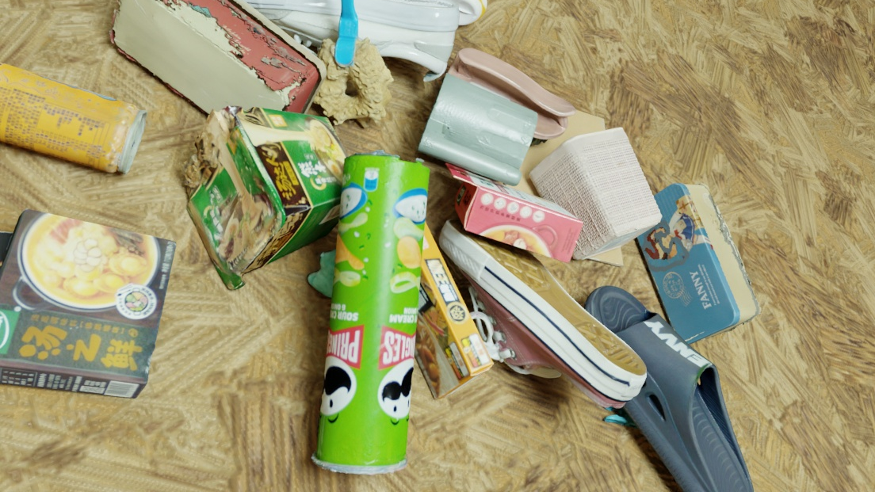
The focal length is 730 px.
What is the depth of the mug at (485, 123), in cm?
72.8
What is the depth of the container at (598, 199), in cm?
77.9
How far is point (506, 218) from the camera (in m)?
0.675
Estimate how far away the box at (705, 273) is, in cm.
81.1
